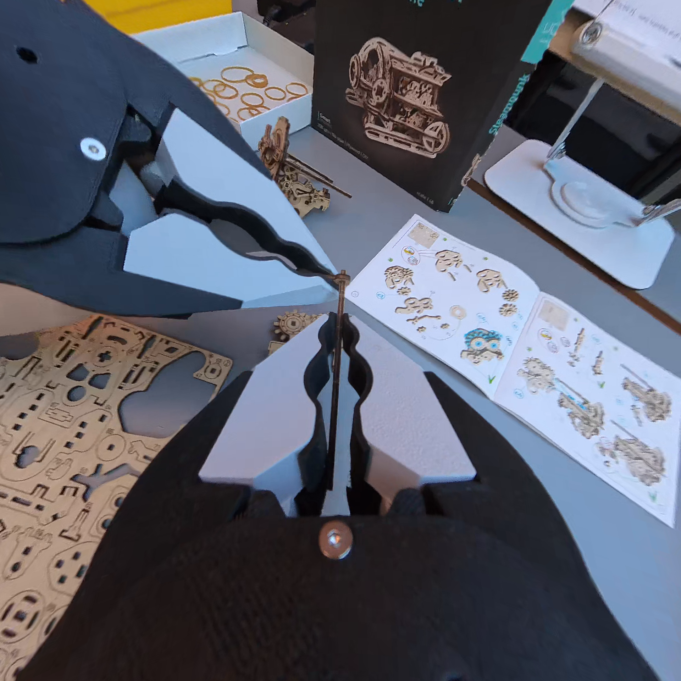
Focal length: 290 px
If you measured from the camera, would pixel [203, 387] or pixel [300, 245] be closer?
pixel [300, 245]
Which is closer: pixel [138, 275], pixel [369, 508]?
pixel [138, 275]
Less than 60 millimetres from the camera: is that where pixel [11, 552] is? True or false?
False.
For the log: distance between pixel [369, 508] and pixel [515, 16] (millimetres)?
335
Can you tell me whether pixel [515, 16] or pixel [271, 223] is closer to the camera?
pixel [271, 223]
